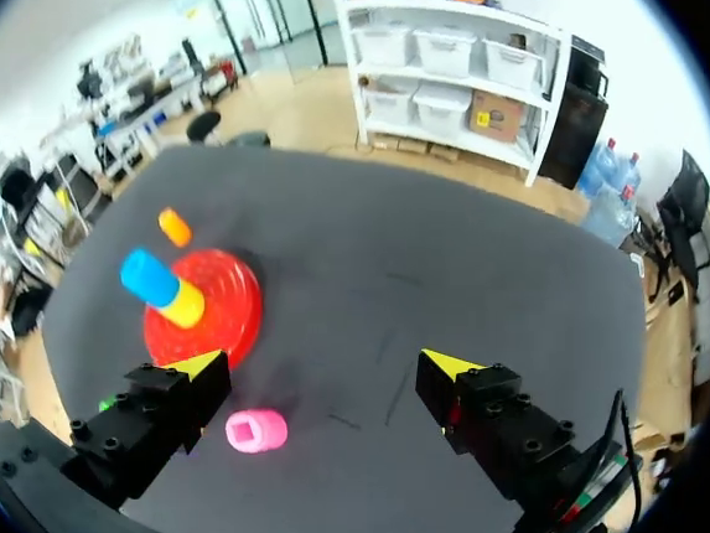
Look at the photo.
Q: depth of the point at (124, 360)
(Unit: centimetres)
A: 24.8 cm
Q: What distance separates the point at (459, 169) from the point at (193, 169)? (Unit: centimetres)
A: 136.9 cm
Q: depth of the point at (459, 169)
(Unit: centimetres)
A: 137.1 cm
Q: How far off is the point at (507, 378) from whoever took this picture? (Unit: centimetres)
A: 7.0 cm
